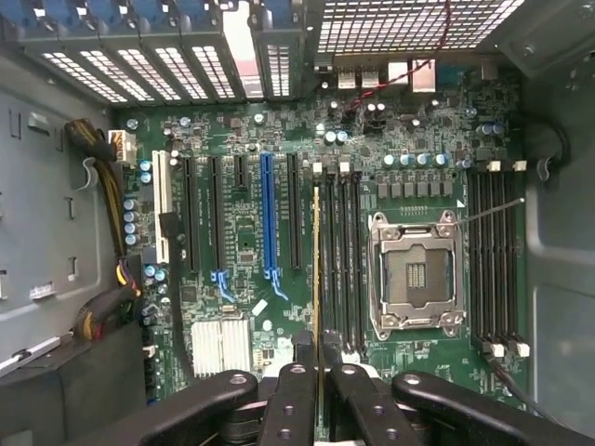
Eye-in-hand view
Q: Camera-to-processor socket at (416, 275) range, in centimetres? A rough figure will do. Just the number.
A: 29
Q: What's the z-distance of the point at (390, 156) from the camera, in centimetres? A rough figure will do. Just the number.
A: 29
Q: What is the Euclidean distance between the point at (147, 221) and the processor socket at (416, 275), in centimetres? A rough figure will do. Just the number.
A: 22
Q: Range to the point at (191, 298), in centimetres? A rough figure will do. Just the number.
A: 29
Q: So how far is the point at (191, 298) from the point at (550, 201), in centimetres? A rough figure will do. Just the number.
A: 29
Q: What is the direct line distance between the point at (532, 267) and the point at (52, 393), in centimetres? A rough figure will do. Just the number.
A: 33
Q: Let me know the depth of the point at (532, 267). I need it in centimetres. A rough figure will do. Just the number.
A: 29
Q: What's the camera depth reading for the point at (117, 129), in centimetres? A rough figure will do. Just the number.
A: 29
